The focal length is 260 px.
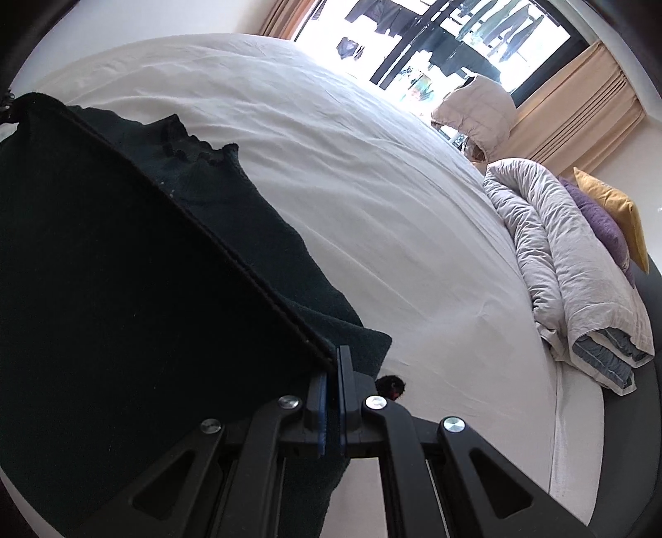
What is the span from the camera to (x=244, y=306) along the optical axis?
0.135m

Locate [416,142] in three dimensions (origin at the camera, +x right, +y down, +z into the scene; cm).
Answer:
(25.4, -42.3, 63.2)

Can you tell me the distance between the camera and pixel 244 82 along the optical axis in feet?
1.042

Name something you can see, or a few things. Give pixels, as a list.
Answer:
- rolled grey duvet (571, 265)

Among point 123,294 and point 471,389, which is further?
point 471,389

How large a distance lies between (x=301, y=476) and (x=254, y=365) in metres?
0.075

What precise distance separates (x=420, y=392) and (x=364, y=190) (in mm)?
252

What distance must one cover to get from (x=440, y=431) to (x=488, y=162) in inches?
84.61

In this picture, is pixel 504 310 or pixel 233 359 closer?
pixel 233 359

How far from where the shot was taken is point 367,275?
24.0 centimetres

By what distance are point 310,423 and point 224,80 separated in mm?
480

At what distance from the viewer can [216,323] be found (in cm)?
13.3

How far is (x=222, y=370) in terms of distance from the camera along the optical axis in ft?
0.423

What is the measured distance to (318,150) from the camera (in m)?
0.307

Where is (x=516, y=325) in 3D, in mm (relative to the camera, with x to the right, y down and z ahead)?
(383, 82, 414)

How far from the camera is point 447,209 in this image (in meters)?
0.458

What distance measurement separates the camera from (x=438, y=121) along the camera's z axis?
143.8 centimetres

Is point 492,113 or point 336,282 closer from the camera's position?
point 336,282
